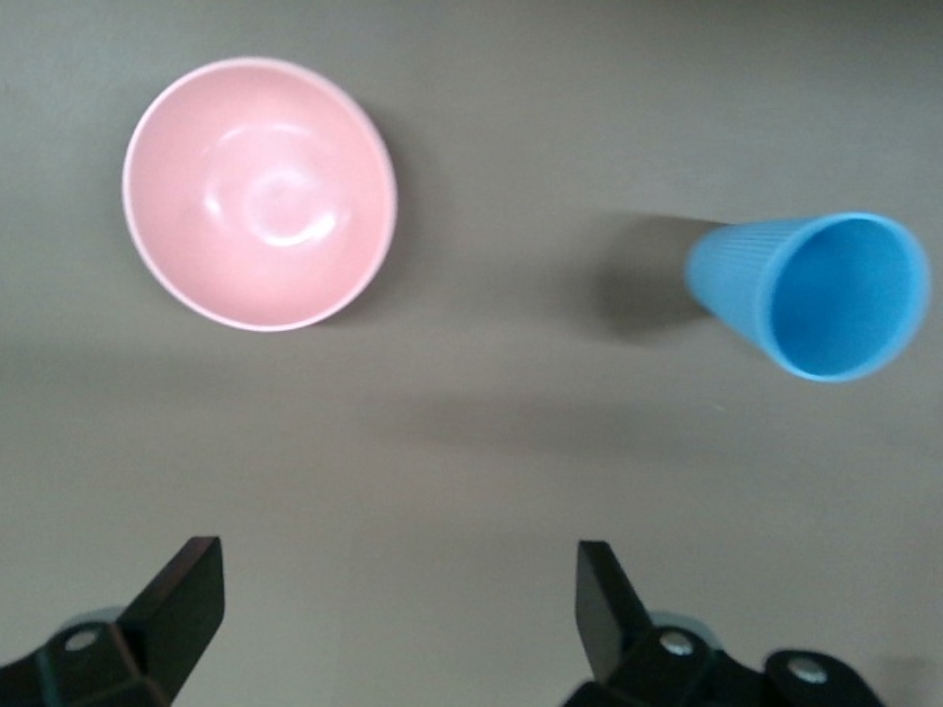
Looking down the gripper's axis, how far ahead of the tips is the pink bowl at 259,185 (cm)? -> 20 cm or so.
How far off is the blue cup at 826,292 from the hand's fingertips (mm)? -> Something like 301 mm.
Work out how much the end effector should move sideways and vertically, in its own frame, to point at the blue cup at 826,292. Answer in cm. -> The gripper should go 23 cm right and 6 cm up.
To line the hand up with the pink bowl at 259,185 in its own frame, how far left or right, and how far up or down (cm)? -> Move 9 cm left and 12 cm up.
